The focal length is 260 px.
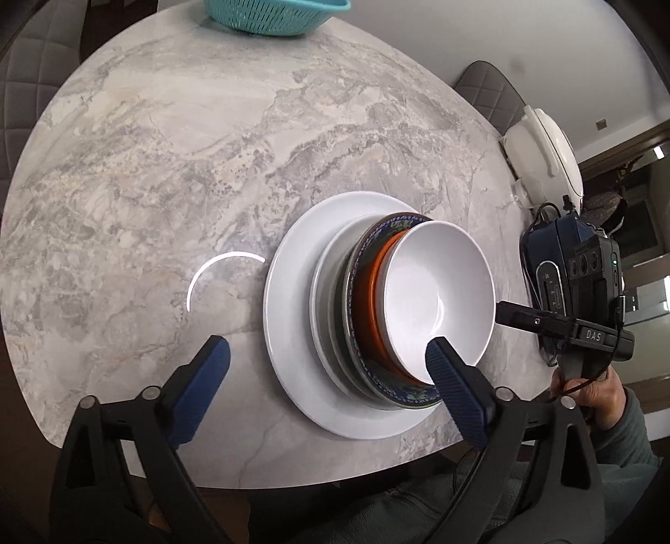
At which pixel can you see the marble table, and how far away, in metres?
(167, 147), 0.201 metres

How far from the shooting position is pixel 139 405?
59 mm

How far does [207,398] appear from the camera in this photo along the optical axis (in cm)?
8.6

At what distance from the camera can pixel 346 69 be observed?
36.0 centimetres

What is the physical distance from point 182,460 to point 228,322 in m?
0.14

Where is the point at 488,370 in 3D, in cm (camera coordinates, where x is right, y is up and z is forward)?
(27.2, -16.9, 35.3)

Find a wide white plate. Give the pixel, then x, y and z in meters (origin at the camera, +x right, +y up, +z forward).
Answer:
[292,376], at (-0.027, -0.084, 0.191)

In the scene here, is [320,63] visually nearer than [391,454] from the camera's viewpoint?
No

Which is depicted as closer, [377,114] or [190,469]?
[190,469]

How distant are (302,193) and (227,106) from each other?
14.4 centimetres

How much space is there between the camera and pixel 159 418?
0.06m

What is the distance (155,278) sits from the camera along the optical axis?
0.586 ft

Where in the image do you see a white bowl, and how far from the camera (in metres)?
(439, 292), 0.225 metres

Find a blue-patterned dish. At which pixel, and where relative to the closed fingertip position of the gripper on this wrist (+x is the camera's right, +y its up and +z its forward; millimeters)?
(389,393), offset (46, -57, 43)

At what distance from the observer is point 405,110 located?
400 millimetres

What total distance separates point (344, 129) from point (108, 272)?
0.32 meters

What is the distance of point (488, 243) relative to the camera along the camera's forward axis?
42.3 cm

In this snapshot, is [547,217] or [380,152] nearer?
[380,152]

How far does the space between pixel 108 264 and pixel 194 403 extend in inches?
6.61

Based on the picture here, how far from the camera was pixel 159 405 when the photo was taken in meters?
0.06

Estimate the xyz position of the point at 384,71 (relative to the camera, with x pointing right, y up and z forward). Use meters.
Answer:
(0.119, 0.415, 0.413)

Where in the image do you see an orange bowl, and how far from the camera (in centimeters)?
(368, 301), 16.6 centimeters

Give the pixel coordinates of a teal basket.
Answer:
[276,14]
